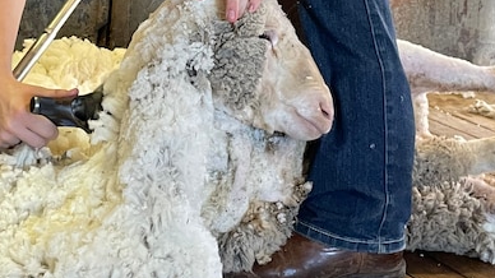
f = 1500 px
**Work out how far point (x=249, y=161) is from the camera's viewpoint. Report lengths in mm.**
2200 mm

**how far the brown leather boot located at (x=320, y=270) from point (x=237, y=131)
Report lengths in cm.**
24 cm

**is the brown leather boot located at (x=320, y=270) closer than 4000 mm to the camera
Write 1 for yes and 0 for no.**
1

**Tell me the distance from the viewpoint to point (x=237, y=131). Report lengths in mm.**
2192 mm

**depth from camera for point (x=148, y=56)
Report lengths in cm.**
219 cm

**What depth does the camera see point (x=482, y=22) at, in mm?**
3738 mm

